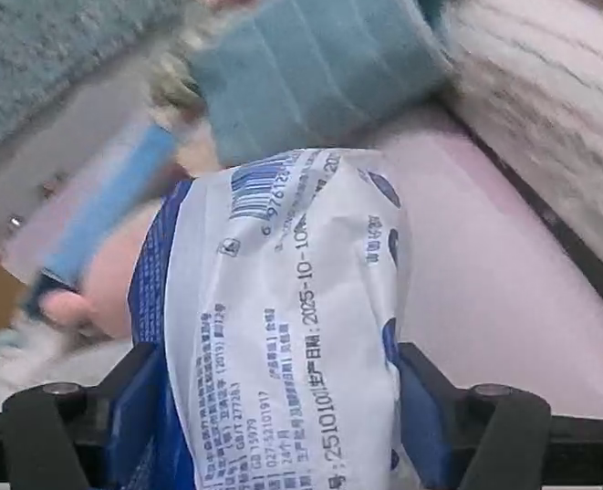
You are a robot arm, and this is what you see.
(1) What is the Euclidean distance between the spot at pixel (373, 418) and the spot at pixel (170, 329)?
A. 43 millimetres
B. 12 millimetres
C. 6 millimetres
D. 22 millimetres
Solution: A
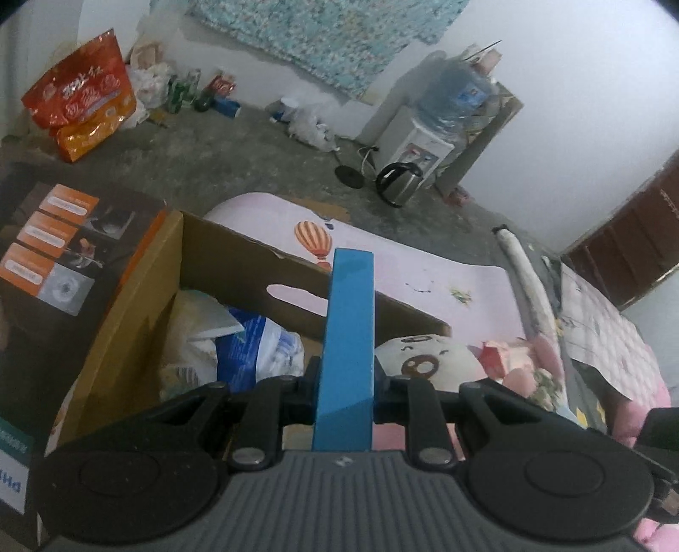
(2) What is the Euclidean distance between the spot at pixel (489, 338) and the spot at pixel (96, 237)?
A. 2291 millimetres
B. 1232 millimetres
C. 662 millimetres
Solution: C
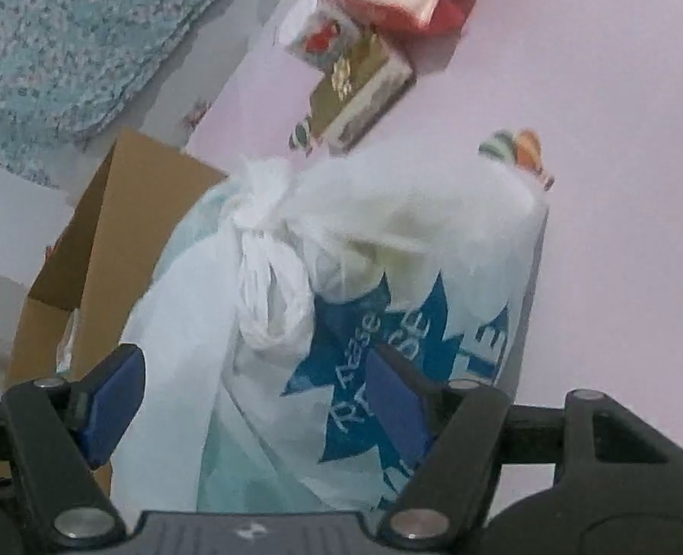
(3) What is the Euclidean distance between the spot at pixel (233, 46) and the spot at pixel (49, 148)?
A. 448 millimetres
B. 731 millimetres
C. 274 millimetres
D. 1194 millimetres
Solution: B
